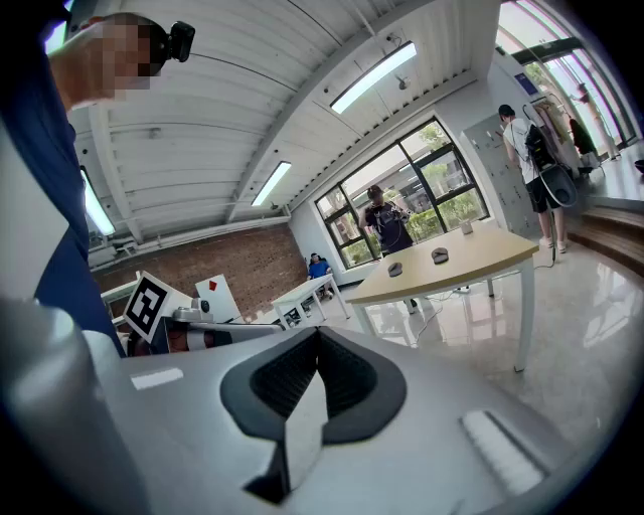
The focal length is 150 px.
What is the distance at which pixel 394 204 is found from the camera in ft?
5.630

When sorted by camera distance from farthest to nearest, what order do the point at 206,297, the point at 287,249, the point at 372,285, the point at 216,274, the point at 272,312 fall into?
the point at 287,249, the point at 272,312, the point at 216,274, the point at 206,297, the point at 372,285

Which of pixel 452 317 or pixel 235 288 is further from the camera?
pixel 235 288

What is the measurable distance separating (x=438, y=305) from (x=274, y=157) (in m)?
2.991

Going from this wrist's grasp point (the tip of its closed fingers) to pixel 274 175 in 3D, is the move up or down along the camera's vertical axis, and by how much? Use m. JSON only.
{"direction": "up", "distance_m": 1.181}

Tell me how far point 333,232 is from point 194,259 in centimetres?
327.6

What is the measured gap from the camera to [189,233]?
85.15 inches

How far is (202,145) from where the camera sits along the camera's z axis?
124.8 cm

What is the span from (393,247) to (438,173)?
6.482 feet

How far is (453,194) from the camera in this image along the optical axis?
217.0 centimetres

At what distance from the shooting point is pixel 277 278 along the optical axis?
3.678m

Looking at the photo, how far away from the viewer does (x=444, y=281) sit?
0.514m

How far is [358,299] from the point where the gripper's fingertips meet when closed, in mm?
765

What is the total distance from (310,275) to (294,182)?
7.419 ft

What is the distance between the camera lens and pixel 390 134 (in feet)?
7.309

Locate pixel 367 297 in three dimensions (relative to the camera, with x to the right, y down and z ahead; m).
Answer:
(0.242, 0.243, 0.770)

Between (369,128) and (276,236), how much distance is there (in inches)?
132.22

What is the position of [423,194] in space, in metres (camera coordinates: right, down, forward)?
(1.968, -1.122, 2.533)

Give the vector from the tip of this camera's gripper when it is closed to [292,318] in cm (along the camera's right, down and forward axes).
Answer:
(-60.9, 130.2, 278.3)

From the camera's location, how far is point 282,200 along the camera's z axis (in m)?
3.745

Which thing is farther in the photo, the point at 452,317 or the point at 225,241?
the point at 225,241

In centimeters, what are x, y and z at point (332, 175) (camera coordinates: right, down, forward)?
(22.1, -169.3, 312.8)

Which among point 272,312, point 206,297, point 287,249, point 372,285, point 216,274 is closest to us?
point 372,285

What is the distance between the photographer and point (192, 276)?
234.7 cm

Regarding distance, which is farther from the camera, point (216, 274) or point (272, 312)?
point (272, 312)

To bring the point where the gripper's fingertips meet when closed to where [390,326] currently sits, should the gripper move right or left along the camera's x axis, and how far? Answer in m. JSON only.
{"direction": "right", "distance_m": 0.746}

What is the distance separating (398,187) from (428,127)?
1348 millimetres
